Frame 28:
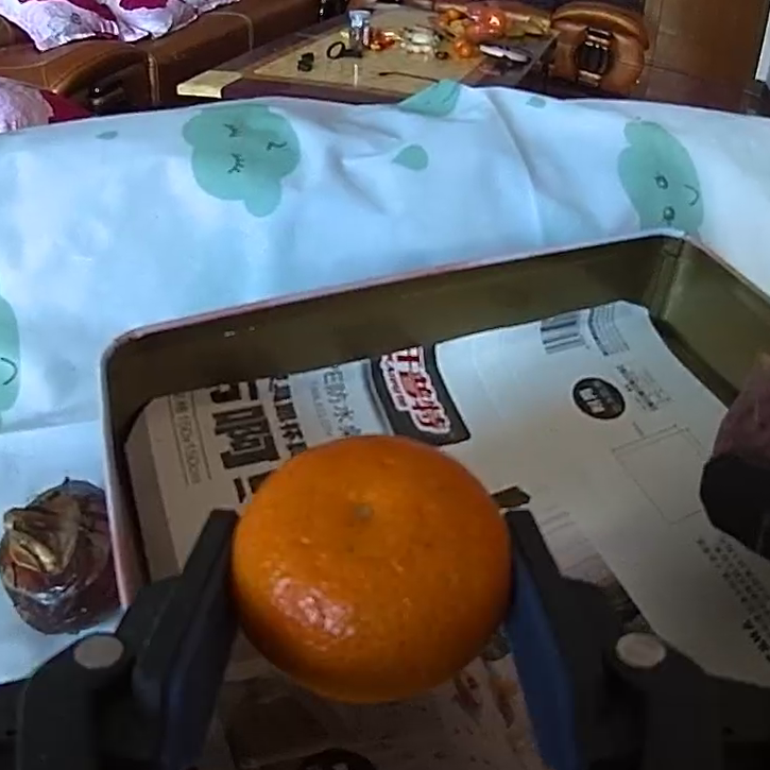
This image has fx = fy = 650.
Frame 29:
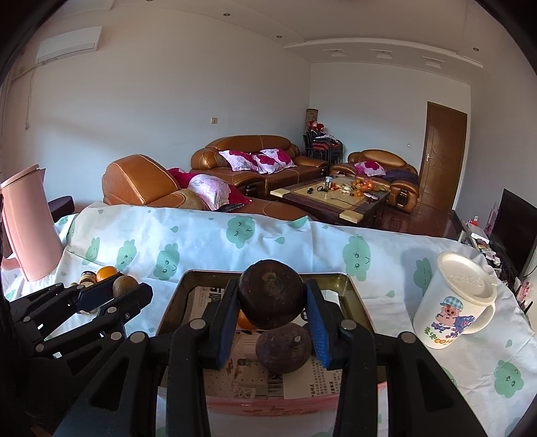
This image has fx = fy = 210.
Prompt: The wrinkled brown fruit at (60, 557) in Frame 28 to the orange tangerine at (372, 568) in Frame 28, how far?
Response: around 8.9 cm

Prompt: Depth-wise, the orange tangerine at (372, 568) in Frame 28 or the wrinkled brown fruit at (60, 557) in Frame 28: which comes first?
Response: the orange tangerine

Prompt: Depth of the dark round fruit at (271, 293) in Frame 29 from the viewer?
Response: around 10.5 cm

